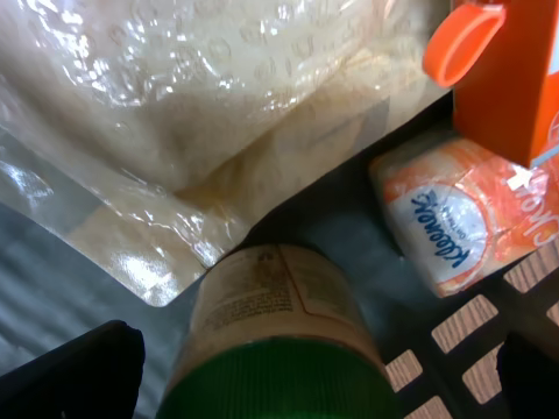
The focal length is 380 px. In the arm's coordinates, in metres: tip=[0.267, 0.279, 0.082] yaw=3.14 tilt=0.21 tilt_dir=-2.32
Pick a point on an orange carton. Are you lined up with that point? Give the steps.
Orange carton: at (525, 70)
Where the gripper would land: (313, 344)
Gap right in the picture: about 0.048 m
Gap up in the picture: about 0.066 m
Picture right, in the arm's axes = (cos(yaw), sin(yaw)) = (cos(3.14), sin(3.14)) = (-1.000, 0.002)
Picture up, in the arm's axes = (-sin(yaw), cos(yaw)) = (-0.002, -1.000)
Move = gap right * picture right + gap up * picture up = 0.048 * (-1.000, 0.002) + 0.066 * (-0.002, -1.000) = (-0.048, -0.066) m
Goal = tip + move = (0.267, 0.279) + (-0.048, -0.066) = (0.219, 0.213) m
Length of the move = sqrt((-0.048)^2 + (-0.066)^2) = 0.082 m
Lined up (within 0.02 m)? 0.082 >= 0.02, so no
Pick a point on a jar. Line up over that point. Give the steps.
Jar: at (275, 309)
Where the gripper would land: (313, 344)
Gap right in the picture: about -0.009 m
Gap up in the picture: about 0.006 m
Picture right, in the arm's axes = (cos(yaw), sin(yaw)) = (cos(3.14), sin(3.14)) = (-1.000, 0.002)
Picture up, in the arm's axes = (-sin(yaw), cos(yaw)) = (-0.002, -1.000)
Move = gap right * picture right + gap up * picture up = -0.009 * (-1.000, 0.002) + 0.006 * (-0.002, -1.000) = (0.009, -0.006) m
Goal = tip + move = (0.267, 0.279) + (0.009, -0.006) = (0.276, 0.273) m
Length of the move = sqrt(0.009^2 + (-0.006)^2) = 0.011 m
Lined up already (within 0.02 m)? 0.011 < 0.02, so yes
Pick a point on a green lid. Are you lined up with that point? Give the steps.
Green lid: at (281, 390)
Where the gripper would land: (313, 344)
Gap right in the picture: about -0.009 m
Gap up in the picture: about 0.005 m (measured parallel to the ground, though from here the point appears below the landing spot)
Picture right, in the arm's axes = (cos(yaw), sin(yaw)) = (cos(3.14), sin(3.14)) = (-1.000, 0.002)
Picture up, in the arm's axes = (-sin(yaw), cos(yaw)) = (-0.002, -1.000)
Move = gap right * picture right + gap up * picture up = -0.009 * (-1.000, 0.002) + 0.005 * (-0.002, -1.000) = (0.009, -0.005) m
Goal = tip + move = (0.267, 0.279) + (0.009, -0.005) = (0.276, 0.274) m
Length of the move = sqrt(0.009^2 + (-0.005)^2) = 0.010 m
Lined up (within 0.02 m)? 0.010 < 0.02, so yes
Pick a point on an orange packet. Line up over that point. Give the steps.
Orange packet: at (485, 215)
Where the gripper would land: (313, 344)
Gap right in the picture: about 0.060 m
Gap up in the picture: about 0.023 m
Picture right, in the arm's axes = (cos(yaw), sin(yaw)) = (cos(3.14), sin(3.14)) = (-1.000, 0.002)
Picture up, in the arm's axes = (-sin(yaw), cos(yaw)) = (-0.002, -1.000)
Move = gap right * picture right + gap up * picture up = 0.060 * (-1.000, 0.002) + 0.023 * (-0.002, -1.000) = (-0.060, -0.023) m
Goal = tip + move = (0.267, 0.279) + (-0.060, -0.023) = (0.207, 0.256) m
Length of the move = sqrt((-0.060)^2 + (-0.023)^2) = 0.064 m
Lined up already (within 0.02 m)? 0.064 >= 0.02, so no
